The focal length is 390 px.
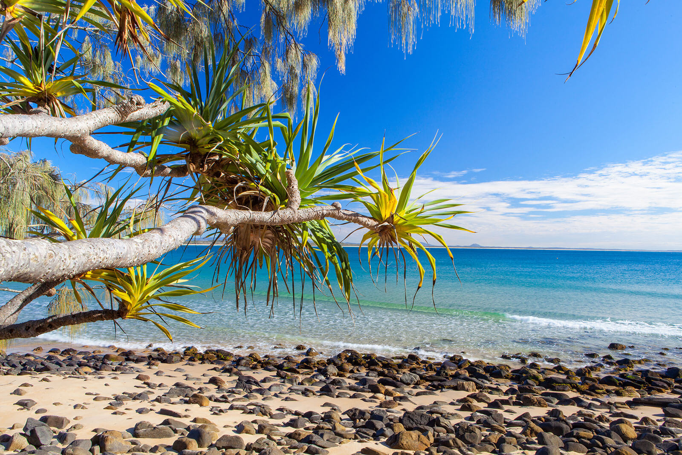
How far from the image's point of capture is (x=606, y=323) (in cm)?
1242

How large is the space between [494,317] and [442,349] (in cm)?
575

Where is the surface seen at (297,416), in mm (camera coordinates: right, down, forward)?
(-468, 2043, 4207)

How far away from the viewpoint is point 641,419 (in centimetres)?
457

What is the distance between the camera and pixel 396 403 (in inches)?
189

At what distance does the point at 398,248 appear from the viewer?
2.00 metres

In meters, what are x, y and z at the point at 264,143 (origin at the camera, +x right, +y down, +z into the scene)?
(-0.45, -0.50, 2.29)

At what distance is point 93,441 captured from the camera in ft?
10.1

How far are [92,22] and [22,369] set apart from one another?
6286mm

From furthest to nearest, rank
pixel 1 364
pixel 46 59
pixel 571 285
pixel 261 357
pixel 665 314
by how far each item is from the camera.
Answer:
pixel 571 285 > pixel 665 314 > pixel 261 357 > pixel 1 364 > pixel 46 59

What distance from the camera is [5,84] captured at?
165 cm

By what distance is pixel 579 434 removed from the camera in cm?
385

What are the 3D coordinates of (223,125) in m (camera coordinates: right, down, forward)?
(-0.63, -0.55, 2.08)

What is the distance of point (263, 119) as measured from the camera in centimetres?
226

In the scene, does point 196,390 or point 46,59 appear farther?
point 196,390

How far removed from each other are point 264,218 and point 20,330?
3.97ft

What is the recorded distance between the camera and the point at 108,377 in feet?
18.5

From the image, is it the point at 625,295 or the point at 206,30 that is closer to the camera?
the point at 206,30

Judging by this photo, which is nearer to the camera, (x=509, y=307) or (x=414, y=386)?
(x=414, y=386)

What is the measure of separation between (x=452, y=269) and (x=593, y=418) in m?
36.8

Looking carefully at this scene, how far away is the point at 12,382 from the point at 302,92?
521 centimetres

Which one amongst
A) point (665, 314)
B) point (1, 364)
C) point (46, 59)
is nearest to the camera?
point (46, 59)

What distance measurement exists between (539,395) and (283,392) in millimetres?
3586
